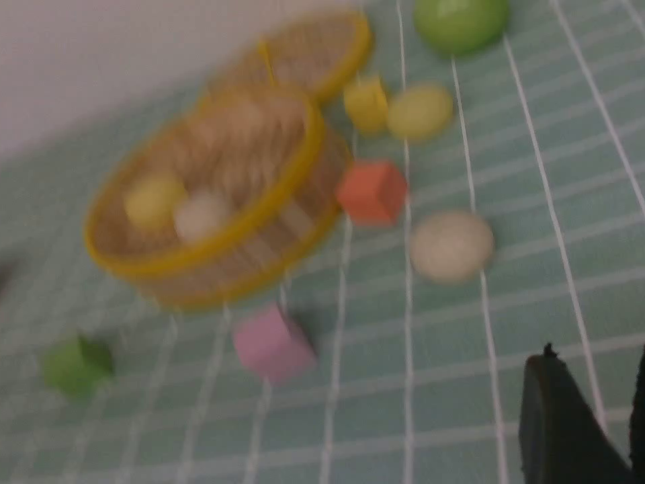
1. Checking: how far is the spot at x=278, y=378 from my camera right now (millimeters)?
Along the camera's viewing axis, the spot at x=278, y=378 is 389 mm out.
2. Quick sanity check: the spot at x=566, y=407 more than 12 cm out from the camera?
no
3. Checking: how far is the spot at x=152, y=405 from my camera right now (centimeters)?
In camera coordinates, the spot at x=152, y=405 has a depth of 43.3 cm.
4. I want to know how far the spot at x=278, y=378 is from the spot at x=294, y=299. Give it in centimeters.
Straight-line distance, the spot at x=278, y=378 to the spot at x=294, y=299: 6.5 cm.
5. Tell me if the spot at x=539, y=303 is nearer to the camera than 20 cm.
no
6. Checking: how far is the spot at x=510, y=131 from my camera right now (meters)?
From the viewpoint of this photo, the spot at x=510, y=131 is 0.453 m away.
